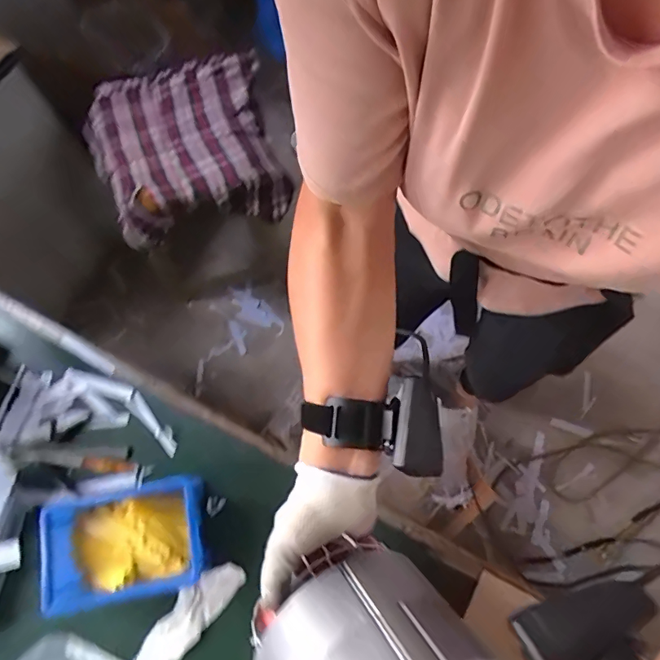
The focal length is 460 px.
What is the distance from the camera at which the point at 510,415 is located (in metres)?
1.304

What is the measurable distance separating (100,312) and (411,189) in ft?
4.731

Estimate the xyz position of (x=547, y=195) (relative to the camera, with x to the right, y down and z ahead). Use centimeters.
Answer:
(11.4, -7.1, 24.4)

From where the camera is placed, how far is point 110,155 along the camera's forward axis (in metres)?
1.034

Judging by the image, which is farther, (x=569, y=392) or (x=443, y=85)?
(x=569, y=392)

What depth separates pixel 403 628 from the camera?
0.312 m

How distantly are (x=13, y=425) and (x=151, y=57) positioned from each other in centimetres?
130.6

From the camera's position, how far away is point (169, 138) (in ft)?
3.311

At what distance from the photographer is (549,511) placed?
4.027ft

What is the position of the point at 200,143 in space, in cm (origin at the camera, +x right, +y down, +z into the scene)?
(-28.5, -41.3, 102.3)

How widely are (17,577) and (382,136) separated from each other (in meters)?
0.538

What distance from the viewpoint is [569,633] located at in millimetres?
237

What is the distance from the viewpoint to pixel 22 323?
0.569 metres

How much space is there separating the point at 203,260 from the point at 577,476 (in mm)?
1232

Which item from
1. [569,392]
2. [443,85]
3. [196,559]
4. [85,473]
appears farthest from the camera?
[569,392]

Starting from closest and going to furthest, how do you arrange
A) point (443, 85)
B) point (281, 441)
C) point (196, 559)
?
point (443, 85) < point (196, 559) < point (281, 441)

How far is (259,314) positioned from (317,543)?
1.137m

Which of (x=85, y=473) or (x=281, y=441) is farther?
(x=281, y=441)

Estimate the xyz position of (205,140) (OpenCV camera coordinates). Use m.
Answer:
(-0.264, -0.402, 0.983)

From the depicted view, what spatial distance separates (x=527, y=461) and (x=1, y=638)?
1.190 metres

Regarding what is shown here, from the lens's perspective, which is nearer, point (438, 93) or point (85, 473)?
point (438, 93)

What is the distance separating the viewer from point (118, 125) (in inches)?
40.67

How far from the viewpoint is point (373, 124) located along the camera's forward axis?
0.256 m
